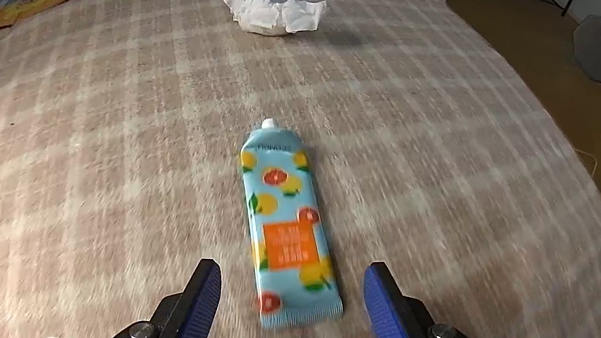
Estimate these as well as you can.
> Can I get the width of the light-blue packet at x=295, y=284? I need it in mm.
Approximately 35 millimeters.
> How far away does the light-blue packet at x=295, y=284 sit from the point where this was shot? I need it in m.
0.144 meters from the camera.
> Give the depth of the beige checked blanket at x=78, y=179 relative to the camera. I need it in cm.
Estimated at 16.1 centimeters.
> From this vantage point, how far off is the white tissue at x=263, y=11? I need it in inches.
The camera is 8.9 inches from the white tissue at x=263, y=11.
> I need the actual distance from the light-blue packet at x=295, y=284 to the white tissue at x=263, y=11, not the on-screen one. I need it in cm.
19.8 centimeters
